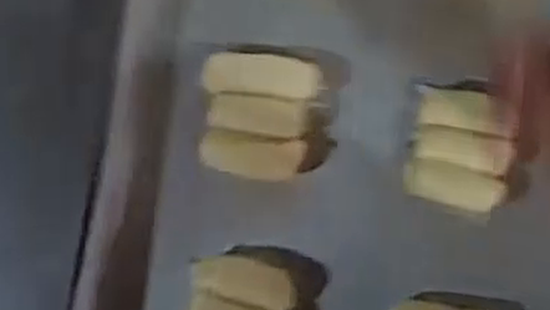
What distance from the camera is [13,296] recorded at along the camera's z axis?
2.311 ft

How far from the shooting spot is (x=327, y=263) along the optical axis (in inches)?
24.36

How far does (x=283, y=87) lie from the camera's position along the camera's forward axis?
0.609 meters

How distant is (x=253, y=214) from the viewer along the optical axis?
617mm

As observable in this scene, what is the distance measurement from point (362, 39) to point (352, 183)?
0.321 feet

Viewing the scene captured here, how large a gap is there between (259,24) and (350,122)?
9.2cm

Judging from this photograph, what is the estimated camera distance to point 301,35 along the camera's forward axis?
613mm

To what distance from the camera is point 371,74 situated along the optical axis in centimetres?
60.3

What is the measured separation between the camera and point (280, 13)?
2.020 feet

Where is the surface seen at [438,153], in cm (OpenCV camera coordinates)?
(10.7, -0.1, 58.2)

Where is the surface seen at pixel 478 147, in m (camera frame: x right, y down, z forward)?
(0.134, -0.005, 0.585)

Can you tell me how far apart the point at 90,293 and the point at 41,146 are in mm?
136

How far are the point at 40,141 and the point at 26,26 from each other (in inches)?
3.40

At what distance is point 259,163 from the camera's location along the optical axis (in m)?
0.614

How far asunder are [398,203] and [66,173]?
0.861 ft

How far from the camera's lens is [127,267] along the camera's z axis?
0.629m

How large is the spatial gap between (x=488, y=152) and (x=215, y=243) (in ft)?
0.632

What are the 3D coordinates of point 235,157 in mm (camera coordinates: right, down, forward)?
(-26, 2, 614)
